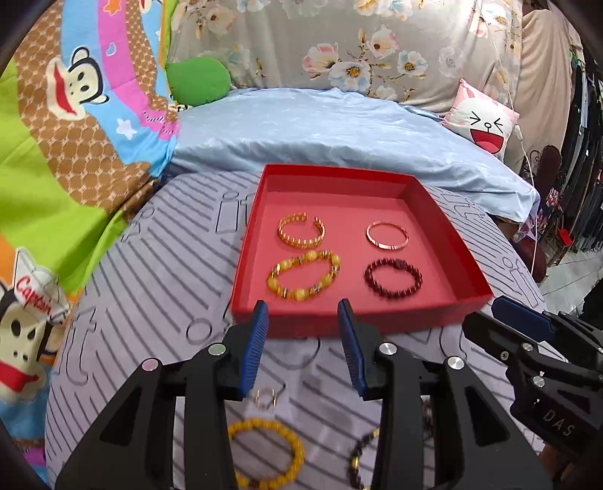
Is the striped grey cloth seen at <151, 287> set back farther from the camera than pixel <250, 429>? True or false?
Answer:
true
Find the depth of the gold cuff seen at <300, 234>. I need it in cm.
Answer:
28.7
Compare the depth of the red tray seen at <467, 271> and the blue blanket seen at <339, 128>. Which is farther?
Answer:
blue blanket
